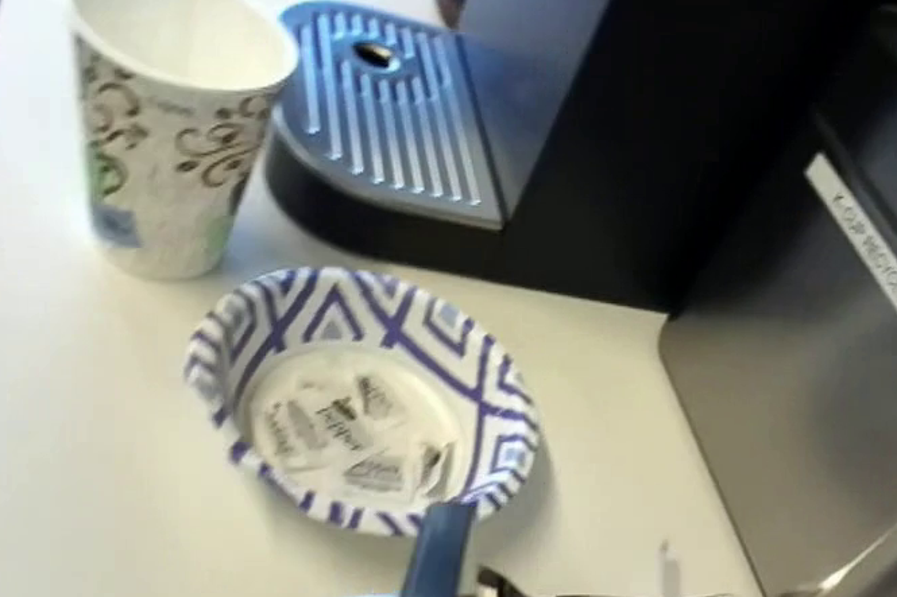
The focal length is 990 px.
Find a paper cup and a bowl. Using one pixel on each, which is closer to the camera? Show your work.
Paper cup: pixel (170, 163), depth ≈ 40.6 cm
Bowl: pixel (495, 390), depth ≈ 46.1 cm
Depths: 40.6 < 46.1
Closer: paper cup
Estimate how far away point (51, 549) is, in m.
0.356
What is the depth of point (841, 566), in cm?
43.7
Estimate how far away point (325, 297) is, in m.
0.456
